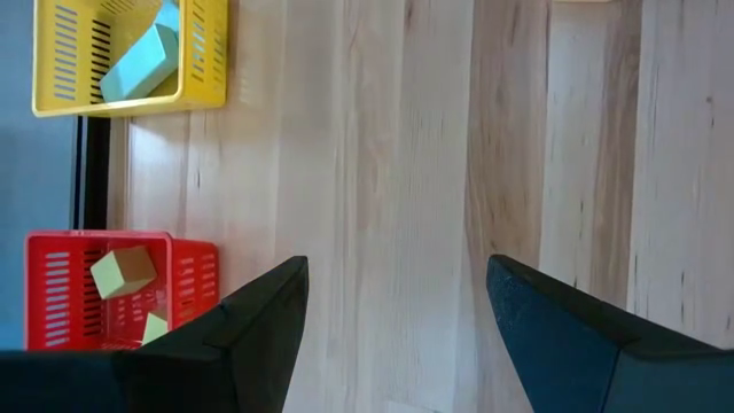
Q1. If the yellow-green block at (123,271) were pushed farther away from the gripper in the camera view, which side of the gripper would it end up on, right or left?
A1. Left

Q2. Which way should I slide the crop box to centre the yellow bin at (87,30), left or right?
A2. Left

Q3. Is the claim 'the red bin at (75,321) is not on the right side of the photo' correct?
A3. Yes

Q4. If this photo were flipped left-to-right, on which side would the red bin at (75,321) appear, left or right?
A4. Right

